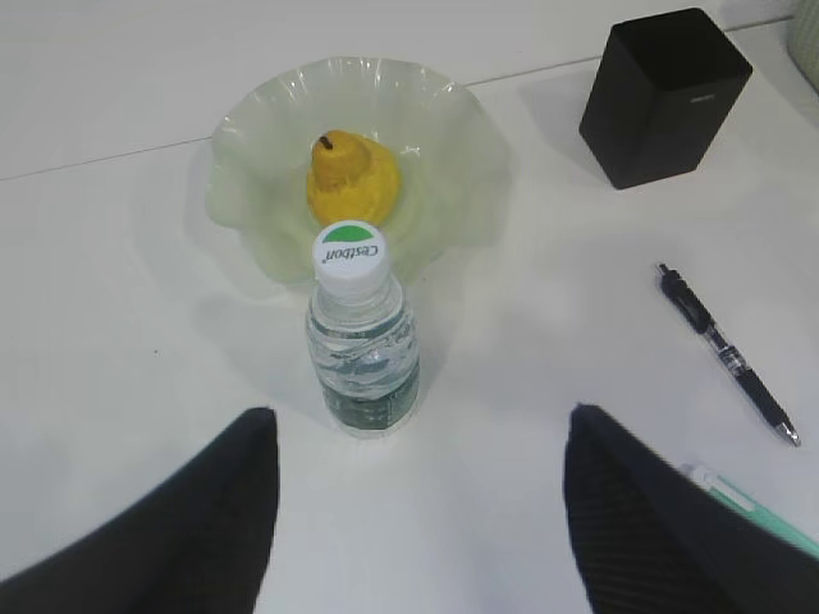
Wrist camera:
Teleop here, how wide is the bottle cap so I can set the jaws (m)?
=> roughly 0.031 meters
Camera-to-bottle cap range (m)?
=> roughly 0.260 meters
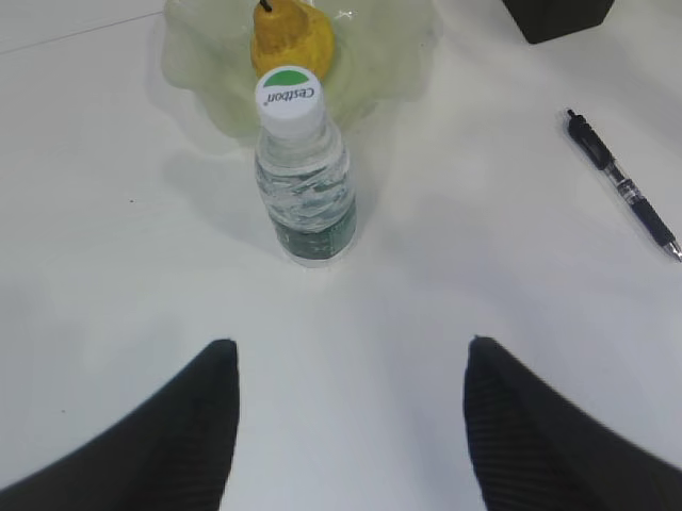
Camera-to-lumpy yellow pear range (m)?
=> roughly 0.395 meters
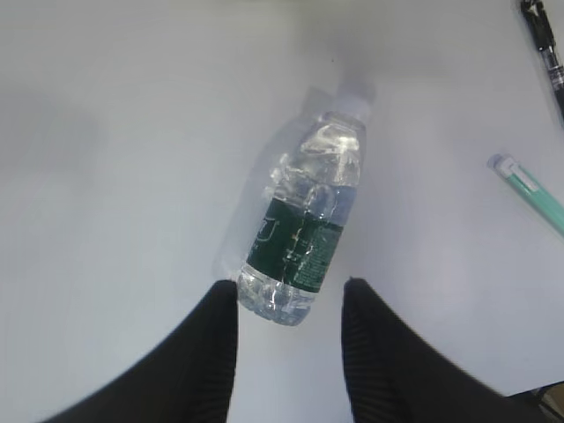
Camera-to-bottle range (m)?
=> roughly 0.304 meters
